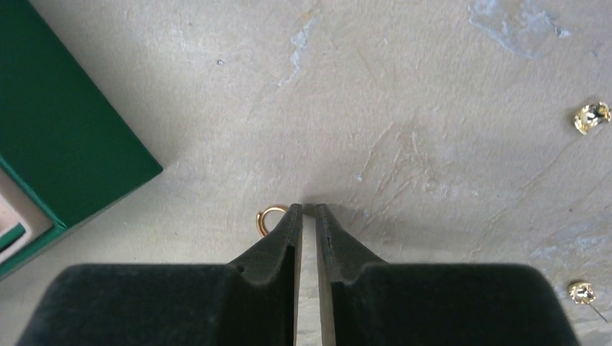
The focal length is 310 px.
How should I move, left or right, to get my gripper in line with the green jewelry box seen at [75, 158]? left
How should I move, left or right, to get my gripper in line with the tiny gold earring seen at [270, 208]? left
Can you tell how far the tiny gold earring seen at [270, 208] is from the camera? Use millimetres. 158
